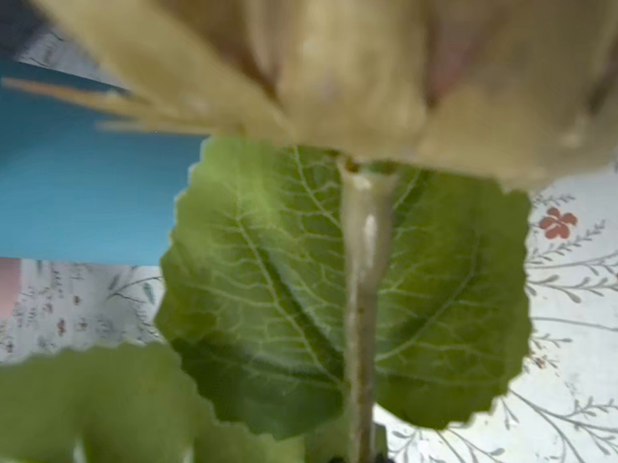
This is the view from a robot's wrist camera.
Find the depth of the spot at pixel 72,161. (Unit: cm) Approx. 20.8 cm.
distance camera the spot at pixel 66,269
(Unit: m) Approx. 0.488 m.
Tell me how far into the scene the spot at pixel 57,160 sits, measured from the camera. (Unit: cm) Approx. 20.4 cm.
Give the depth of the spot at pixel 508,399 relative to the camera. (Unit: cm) Approx. 19.4 cm.
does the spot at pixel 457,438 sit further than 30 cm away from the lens No.
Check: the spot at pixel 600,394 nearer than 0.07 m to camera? No.
